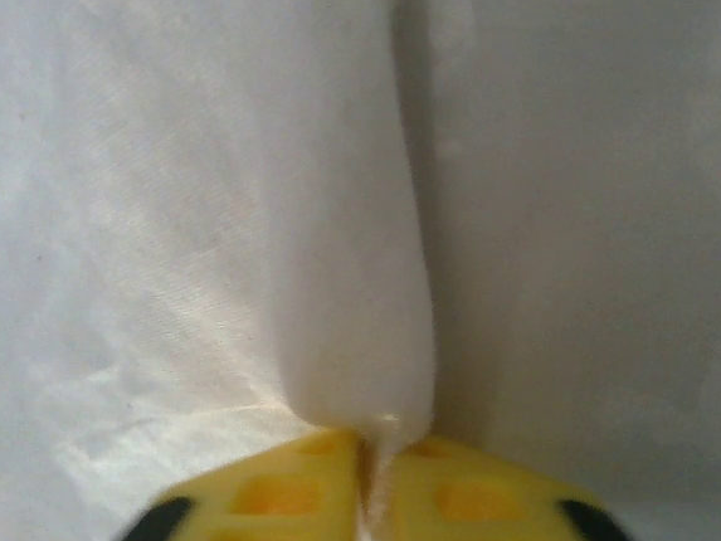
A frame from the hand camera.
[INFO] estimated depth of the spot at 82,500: 138 mm
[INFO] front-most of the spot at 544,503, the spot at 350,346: the spot at 544,503
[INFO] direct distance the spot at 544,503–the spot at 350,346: 37 mm
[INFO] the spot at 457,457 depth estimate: 76 mm
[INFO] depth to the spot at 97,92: 84 mm
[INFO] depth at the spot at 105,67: 82 mm
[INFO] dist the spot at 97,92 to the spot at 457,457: 84 mm
